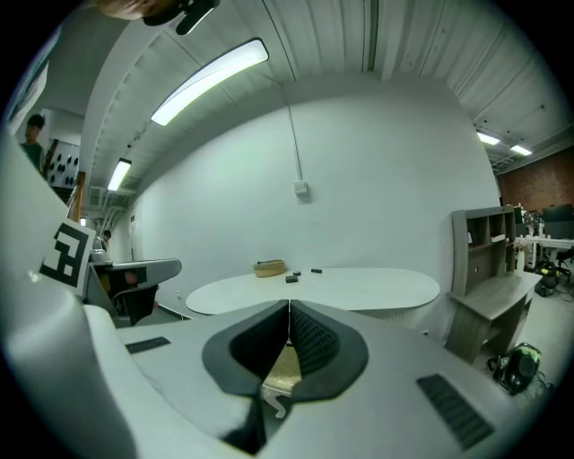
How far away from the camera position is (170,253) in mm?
1398

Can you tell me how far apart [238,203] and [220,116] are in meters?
1.175

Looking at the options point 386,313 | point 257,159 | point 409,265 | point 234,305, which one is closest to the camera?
point 386,313

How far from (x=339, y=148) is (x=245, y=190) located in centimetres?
81.0

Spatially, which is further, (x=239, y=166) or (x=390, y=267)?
(x=239, y=166)

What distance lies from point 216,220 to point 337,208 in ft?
3.421

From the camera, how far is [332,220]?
888mm

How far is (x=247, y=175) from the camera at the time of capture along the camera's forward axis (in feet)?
3.523

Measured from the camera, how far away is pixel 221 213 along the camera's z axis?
1148 mm

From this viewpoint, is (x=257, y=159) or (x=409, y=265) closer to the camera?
(x=409, y=265)

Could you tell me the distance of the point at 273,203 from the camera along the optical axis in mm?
1004

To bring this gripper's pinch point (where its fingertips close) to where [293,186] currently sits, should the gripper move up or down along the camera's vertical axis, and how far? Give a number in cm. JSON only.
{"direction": "up", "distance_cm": 36.7}

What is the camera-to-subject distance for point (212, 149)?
3.973 feet

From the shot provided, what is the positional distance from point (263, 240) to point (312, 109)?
1.190 metres

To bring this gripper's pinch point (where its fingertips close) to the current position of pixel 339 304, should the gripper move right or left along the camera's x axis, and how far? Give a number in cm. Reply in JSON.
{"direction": "right", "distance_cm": 17.4}

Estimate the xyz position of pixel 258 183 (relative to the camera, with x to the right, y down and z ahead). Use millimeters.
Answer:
(-253, -381, 1043)

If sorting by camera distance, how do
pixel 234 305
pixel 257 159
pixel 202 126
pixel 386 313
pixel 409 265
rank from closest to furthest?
pixel 386 313
pixel 234 305
pixel 409 265
pixel 257 159
pixel 202 126

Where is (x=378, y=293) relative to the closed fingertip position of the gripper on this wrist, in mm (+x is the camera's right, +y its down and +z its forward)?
(337, 182, 317)

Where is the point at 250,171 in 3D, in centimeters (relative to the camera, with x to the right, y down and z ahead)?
(-33.3, -49.8, 106.7)

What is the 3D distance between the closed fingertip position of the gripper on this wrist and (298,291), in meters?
0.516

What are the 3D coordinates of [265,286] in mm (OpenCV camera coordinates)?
(-135, 301, 692)

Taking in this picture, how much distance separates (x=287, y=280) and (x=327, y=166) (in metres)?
0.807

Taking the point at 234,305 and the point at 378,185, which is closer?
the point at 234,305

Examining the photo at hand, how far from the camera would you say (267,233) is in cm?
101.7

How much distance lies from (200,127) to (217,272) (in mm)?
1791

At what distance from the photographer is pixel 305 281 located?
2.259 feet

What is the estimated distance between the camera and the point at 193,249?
4.131 ft
